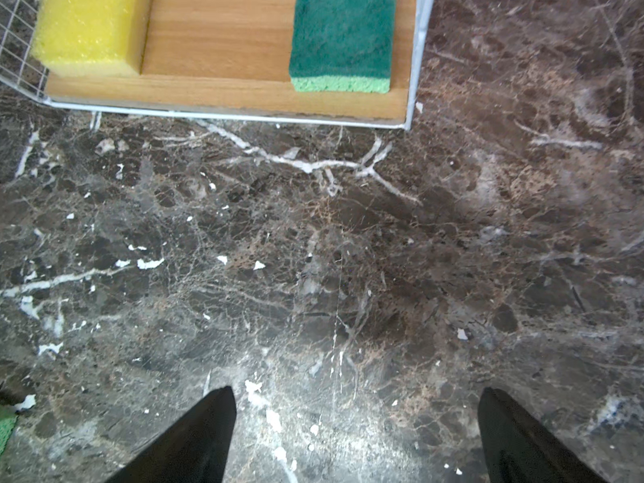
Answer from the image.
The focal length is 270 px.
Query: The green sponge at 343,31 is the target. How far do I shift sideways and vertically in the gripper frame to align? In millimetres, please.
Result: The in-plane displacement from the gripper axis to the green sponge at 343,31 amounts to 9 millimetres left and 128 millimetres up.
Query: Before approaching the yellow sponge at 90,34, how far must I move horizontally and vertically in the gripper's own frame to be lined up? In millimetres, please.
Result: Move the gripper 198 millimetres left and 131 millimetres up.
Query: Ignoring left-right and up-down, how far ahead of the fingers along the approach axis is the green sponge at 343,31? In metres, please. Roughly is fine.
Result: It's 0.16 metres.
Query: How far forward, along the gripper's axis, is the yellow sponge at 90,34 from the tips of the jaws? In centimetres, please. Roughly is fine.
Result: About 18 centimetres along the axis.
